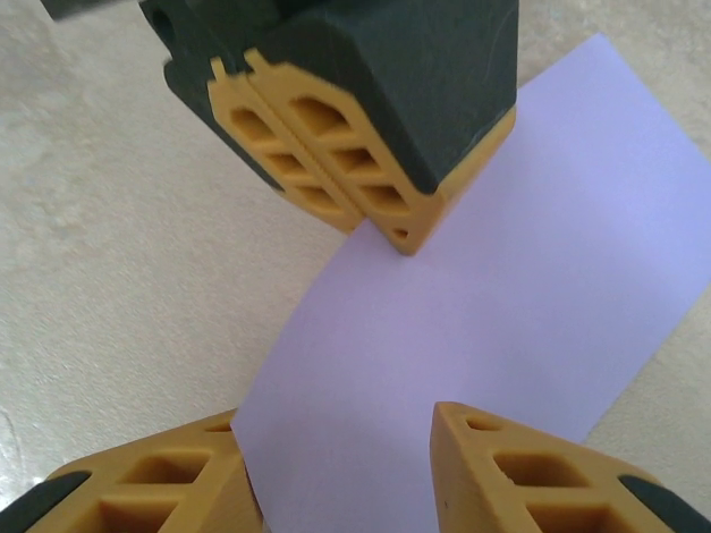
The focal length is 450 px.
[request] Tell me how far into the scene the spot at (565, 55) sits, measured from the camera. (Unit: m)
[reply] ~0.196 metres
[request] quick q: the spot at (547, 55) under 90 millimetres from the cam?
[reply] no
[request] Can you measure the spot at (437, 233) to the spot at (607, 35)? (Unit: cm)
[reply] ~14.0 centimetres
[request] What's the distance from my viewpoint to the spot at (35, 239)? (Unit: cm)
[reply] ~13.2 centimetres
